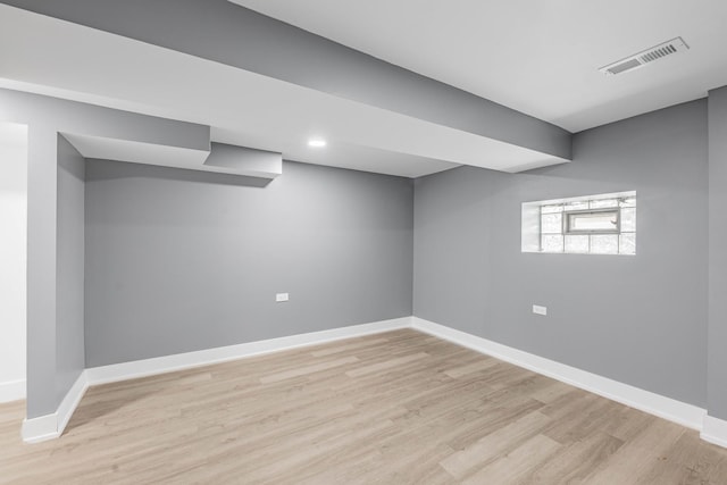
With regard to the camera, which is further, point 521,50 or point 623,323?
point 623,323

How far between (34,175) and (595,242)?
4731 mm

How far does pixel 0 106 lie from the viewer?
2.09 meters

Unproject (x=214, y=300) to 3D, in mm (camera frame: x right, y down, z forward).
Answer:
(-1733, 672, 3646)

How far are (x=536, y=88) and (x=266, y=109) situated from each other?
1894 mm

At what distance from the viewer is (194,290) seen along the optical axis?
11.7 feet

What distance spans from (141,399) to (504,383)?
3384 millimetres

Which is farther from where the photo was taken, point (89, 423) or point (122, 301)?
point (122, 301)

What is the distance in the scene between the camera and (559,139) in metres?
3.00

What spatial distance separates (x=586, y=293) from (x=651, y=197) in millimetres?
1001

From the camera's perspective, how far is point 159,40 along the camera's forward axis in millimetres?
1327

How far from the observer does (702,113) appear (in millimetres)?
2365

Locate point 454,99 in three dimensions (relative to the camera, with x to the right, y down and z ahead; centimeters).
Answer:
(66, -103, 226)

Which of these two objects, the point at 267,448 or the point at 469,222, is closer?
the point at 267,448

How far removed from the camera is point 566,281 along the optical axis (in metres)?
3.21

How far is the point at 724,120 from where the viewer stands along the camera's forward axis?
218 cm

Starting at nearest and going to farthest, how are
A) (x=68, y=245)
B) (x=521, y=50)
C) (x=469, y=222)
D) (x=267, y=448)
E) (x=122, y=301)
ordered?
1. (x=521, y=50)
2. (x=267, y=448)
3. (x=68, y=245)
4. (x=122, y=301)
5. (x=469, y=222)

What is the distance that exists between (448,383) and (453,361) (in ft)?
1.97

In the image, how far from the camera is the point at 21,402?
106 inches

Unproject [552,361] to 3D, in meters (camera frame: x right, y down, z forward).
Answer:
(1.99, 1.25, 3.30)

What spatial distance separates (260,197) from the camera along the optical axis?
3.93 meters

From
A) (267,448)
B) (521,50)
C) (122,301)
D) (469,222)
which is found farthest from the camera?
(469,222)

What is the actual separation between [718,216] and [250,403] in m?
3.85
